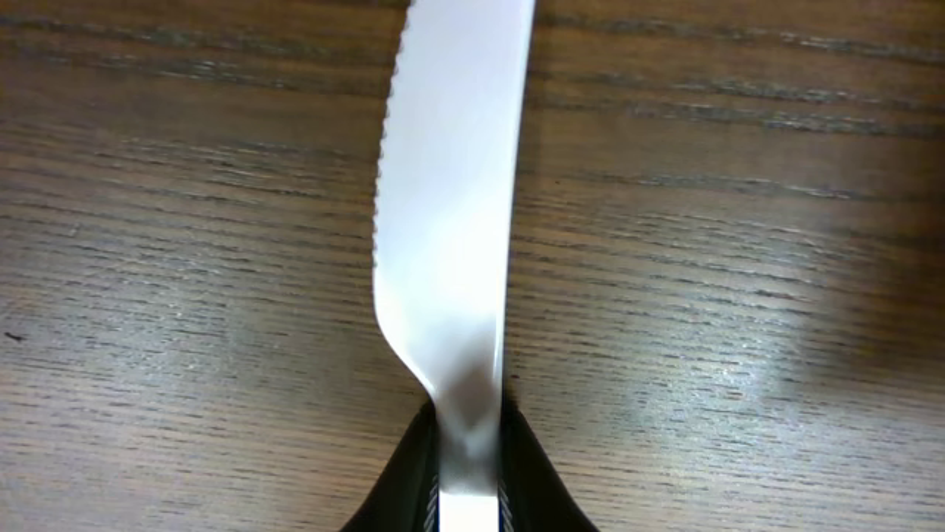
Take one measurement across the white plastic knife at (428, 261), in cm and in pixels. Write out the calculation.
True size ≈ 2.2 cm
Opposite edges: (375, 258), (507, 267)
Size in pixels = √((507 − 375)² + (267 − 258)²) = 132 px
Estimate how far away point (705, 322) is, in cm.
8.5
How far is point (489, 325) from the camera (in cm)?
8.4
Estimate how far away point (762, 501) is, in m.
0.10
